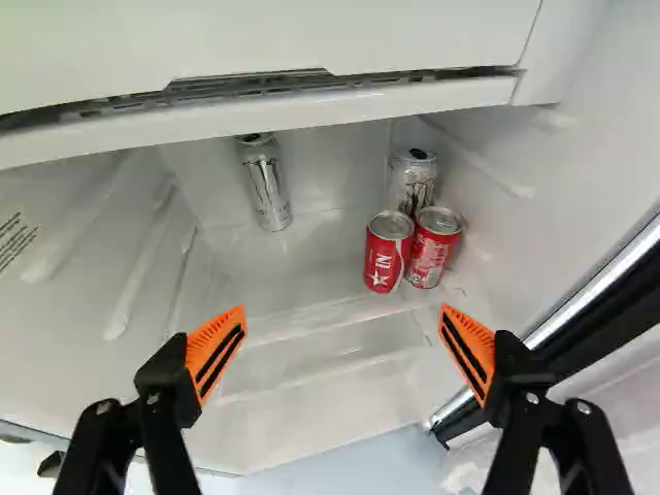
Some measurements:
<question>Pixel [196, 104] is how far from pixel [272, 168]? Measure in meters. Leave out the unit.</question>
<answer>0.236</answer>
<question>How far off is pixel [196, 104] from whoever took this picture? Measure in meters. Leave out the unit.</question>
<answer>0.130</answer>
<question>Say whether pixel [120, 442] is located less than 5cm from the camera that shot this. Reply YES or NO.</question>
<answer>NO</answer>
